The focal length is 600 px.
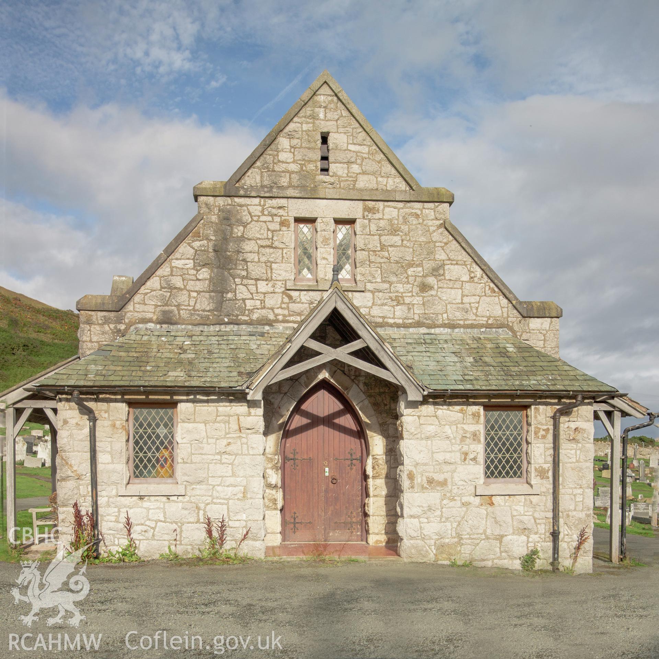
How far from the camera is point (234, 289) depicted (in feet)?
37.2

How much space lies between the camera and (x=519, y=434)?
10.6m

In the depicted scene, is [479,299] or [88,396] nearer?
[88,396]

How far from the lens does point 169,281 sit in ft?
37.0

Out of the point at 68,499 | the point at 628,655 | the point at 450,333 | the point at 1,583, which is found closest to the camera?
the point at 628,655

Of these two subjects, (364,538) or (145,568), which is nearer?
(145,568)

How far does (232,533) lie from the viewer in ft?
32.1

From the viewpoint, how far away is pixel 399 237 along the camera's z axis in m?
11.7

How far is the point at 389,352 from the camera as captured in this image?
9758 millimetres

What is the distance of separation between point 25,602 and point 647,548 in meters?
12.5

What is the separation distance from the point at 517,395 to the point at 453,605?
399 centimetres

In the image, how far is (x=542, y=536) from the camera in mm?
10242

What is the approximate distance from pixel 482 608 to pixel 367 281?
6.15 metres

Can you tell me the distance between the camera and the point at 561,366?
10984mm

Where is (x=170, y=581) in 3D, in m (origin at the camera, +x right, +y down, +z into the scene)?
(-2.23, 3.53, 8.37)

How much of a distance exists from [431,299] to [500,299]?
1417mm

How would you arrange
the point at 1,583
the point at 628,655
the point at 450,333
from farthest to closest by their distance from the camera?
the point at 450,333
the point at 1,583
the point at 628,655

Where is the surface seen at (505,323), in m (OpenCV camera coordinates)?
(3.46, -0.11, 11.77)

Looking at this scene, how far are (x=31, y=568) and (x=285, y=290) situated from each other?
620 centimetres

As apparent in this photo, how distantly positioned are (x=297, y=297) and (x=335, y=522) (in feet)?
14.0

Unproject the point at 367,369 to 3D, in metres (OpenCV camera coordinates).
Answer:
(0.61, 0.66, 9.77)

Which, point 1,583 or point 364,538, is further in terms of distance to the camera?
point 364,538

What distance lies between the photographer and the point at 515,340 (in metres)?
11.6
